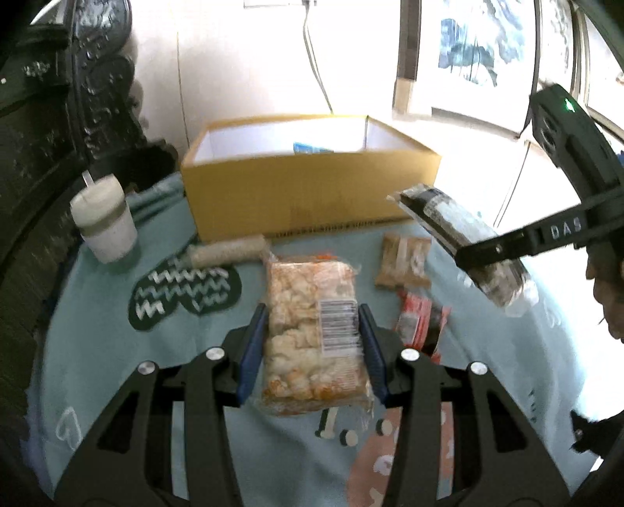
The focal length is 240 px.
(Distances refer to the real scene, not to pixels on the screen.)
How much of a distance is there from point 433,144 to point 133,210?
0.749 metres

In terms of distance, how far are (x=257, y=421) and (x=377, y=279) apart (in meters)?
0.187

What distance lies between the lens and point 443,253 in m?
0.303

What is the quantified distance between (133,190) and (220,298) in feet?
1.074

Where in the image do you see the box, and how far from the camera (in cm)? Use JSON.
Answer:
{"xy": [304, 195], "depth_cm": 26.9}

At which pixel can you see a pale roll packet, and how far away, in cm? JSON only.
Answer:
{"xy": [230, 252], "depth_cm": 26.5}

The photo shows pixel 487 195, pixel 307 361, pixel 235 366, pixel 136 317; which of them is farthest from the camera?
pixel 487 195

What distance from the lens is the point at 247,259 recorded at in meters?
0.271

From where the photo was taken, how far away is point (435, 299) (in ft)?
0.803

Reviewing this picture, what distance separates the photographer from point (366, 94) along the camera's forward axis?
1.500 feet

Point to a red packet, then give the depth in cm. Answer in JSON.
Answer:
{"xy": [421, 324], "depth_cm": 19.3}

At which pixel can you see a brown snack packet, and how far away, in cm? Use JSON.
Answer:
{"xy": [406, 261], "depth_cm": 25.3}

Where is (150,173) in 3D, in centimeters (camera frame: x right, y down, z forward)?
(-30.0, -14.1, 36.1)

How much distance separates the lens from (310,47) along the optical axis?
35.8 cm

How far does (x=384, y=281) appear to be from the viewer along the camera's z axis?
0.825ft

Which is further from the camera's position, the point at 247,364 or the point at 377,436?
the point at 377,436

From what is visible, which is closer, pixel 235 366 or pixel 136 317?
pixel 235 366

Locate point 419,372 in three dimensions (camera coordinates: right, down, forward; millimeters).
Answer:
(35, 40, 65)

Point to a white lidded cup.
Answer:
(103, 222)

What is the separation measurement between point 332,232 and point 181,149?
1.228 ft

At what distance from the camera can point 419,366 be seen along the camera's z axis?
0.068 m

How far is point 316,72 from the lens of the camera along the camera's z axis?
1.315 feet
